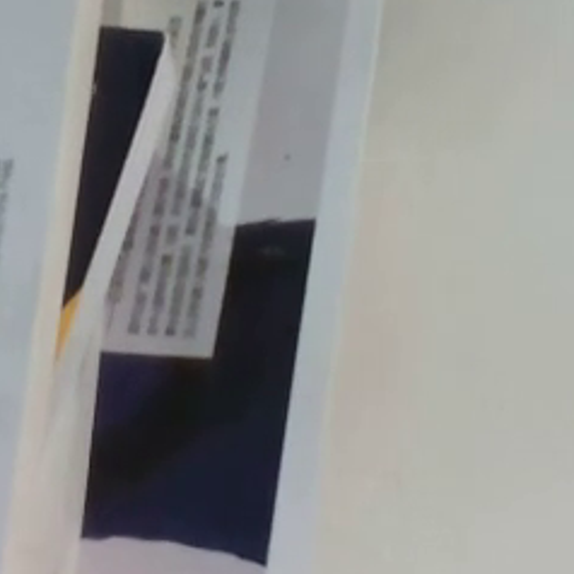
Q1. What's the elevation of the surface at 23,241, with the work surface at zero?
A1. 9.1 centimeters.

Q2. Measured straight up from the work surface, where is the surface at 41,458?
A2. 8.3 centimeters.

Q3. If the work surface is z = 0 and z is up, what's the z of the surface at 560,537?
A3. 0.0 centimeters.

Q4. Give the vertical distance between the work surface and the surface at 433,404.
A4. 0.0 centimeters.

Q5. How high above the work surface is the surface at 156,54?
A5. 7.7 centimeters.

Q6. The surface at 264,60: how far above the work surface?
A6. 4.7 centimeters.

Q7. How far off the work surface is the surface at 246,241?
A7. 4.7 centimeters.

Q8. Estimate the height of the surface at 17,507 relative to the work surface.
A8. 9.0 centimeters.

